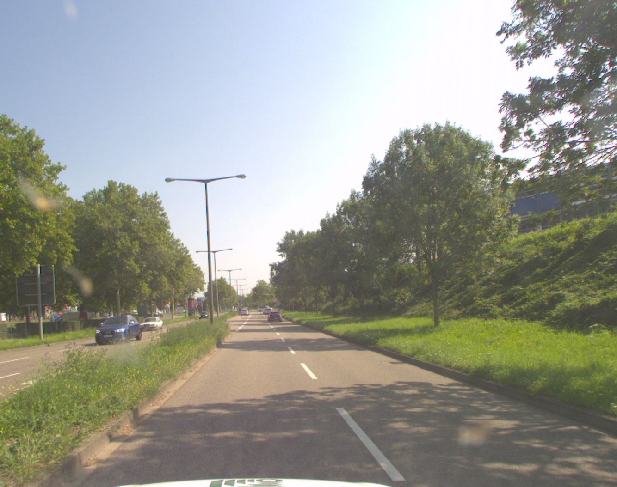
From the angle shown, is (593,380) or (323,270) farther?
(323,270)

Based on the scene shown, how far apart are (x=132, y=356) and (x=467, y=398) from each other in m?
6.67

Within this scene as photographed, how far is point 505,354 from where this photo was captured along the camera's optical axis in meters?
10.5

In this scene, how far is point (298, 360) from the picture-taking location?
13.3 meters

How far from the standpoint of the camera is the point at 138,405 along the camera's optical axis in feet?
19.7

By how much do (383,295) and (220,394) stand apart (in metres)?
35.6

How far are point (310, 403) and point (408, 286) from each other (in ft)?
119

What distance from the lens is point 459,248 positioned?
2025cm

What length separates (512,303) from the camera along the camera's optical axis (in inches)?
911

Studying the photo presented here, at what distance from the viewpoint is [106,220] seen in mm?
41485

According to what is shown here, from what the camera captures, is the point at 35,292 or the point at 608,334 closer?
the point at 608,334

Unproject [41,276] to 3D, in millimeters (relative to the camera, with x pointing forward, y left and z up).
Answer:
(27863, 18063, -2073)

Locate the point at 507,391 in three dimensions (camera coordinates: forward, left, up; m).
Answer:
(8.10, -3.36, -2.55)

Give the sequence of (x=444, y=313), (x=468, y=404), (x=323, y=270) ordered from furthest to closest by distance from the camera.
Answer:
(x=323, y=270), (x=444, y=313), (x=468, y=404)

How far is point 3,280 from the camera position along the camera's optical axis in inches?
1794

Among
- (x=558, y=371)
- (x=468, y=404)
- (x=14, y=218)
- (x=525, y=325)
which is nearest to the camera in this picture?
(x=468, y=404)

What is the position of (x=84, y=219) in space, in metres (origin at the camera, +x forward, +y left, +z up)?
(45.77, 24.10, 2.63)

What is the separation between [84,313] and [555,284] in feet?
178

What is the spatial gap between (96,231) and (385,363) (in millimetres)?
38591

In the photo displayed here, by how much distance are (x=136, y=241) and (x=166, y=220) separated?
5488mm

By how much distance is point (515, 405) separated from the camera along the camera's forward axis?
7.19 metres

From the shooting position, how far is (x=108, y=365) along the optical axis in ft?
23.3
